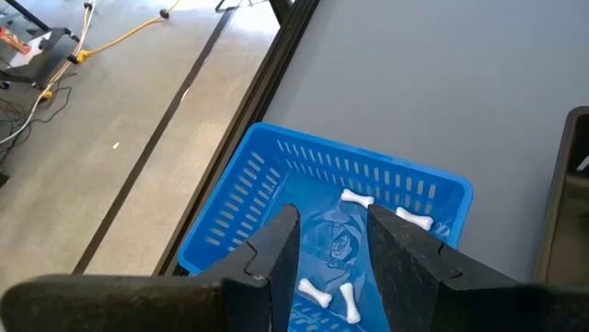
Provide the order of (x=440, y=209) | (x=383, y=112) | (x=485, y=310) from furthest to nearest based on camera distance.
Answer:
(x=383, y=112) → (x=440, y=209) → (x=485, y=310)

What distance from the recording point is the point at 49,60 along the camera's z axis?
7.996 ft

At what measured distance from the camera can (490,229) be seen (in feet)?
0.633

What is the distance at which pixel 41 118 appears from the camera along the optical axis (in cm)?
211.0

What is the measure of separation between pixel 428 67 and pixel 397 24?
6.5cm

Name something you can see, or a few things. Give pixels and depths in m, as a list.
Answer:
- blue tray (230, 199): 0.216 m

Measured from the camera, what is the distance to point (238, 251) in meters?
0.071

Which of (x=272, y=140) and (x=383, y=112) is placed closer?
(x=272, y=140)

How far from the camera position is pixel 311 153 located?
214 millimetres

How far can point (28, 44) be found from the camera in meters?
2.530

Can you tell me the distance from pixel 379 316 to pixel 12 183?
2.498 metres

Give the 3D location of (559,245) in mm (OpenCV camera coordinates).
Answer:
(156, 46, 175)

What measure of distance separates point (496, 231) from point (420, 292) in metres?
0.163

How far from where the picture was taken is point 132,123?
1.730 meters

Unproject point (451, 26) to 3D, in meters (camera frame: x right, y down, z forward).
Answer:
(0.142, -0.131, 0.272)

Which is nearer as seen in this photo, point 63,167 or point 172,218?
point 172,218

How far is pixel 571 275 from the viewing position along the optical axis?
0.169 m

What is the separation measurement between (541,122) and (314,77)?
190mm
